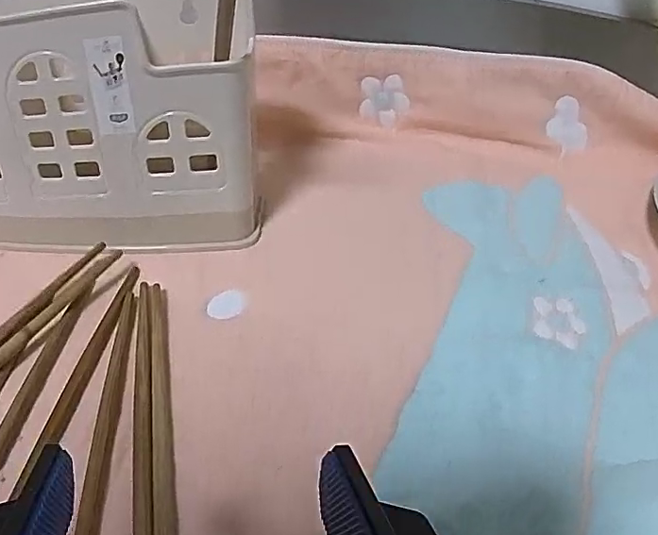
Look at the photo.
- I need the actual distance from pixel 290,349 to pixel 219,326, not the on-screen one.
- 4 centimeters
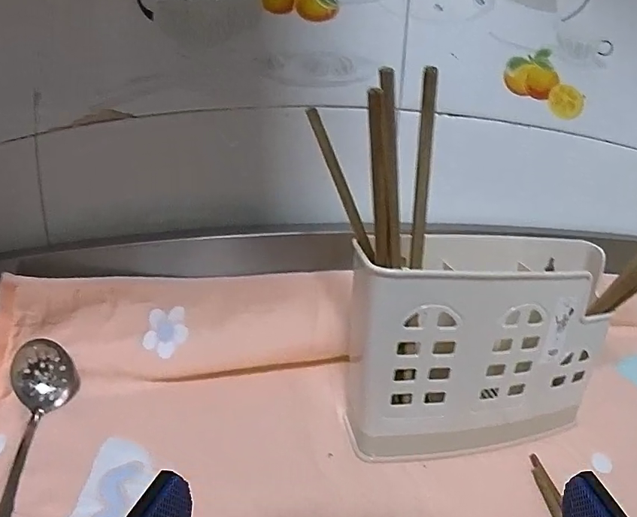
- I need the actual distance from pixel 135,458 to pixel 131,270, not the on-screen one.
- 16 centimeters
